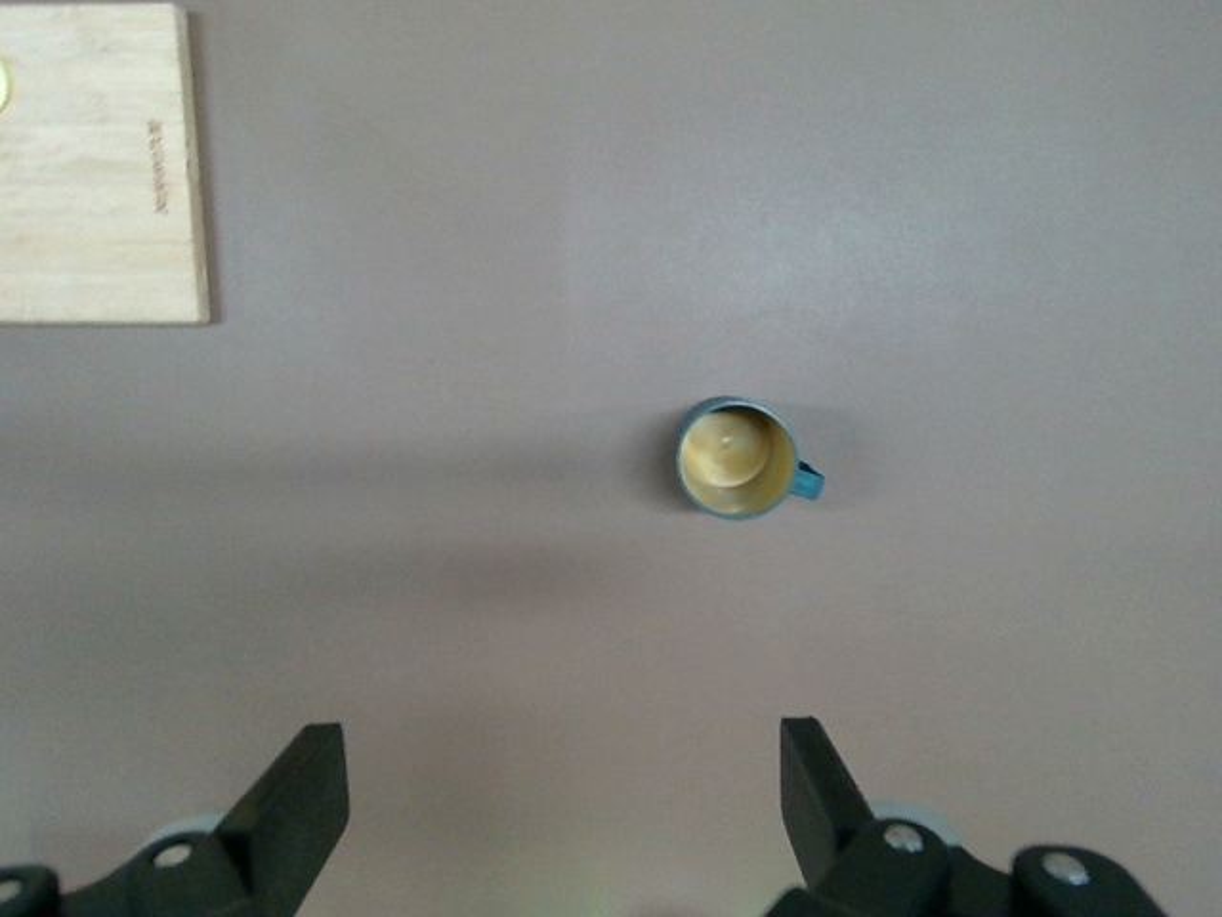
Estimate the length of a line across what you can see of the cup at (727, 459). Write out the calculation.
True size ~ 9.5 cm
Opposite edges: (678, 475), (793, 439)
Size in pixels = sqrt((793 - 678)**2 + (475 - 439)**2) = 121 px
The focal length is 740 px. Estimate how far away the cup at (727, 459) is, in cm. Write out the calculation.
Distance = focal length * true size / size in pixels = 740 * 9.5 / 121 = 58.1 cm
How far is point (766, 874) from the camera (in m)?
0.659
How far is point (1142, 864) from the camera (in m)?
0.634
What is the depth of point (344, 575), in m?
0.638
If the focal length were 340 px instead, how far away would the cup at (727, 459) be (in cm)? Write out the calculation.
Distance = focal length * true size / size in pixels = 340 * 9.5 / 121 = 26.7 cm
